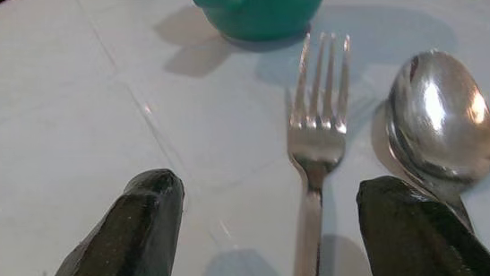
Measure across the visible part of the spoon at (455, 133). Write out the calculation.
Real span ≈ 4.1 cm
Edge pixels: (405, 172), (488, 108)
Span in pixels = √((488 − 405)² + (172 − 108)²) = 105 px
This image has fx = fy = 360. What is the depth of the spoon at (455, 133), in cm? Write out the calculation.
Distance = focal length × real span / span in pixels = 360 × 4.1 / 105 = 14.1 cm
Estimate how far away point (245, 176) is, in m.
0.144
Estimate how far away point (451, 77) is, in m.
0.142
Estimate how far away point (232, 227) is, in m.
0.128
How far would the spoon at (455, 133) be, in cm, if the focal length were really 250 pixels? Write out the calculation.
Distance = focal length × real span / span in pixels = 250 × 4.1 / 105 = 9.8 cm
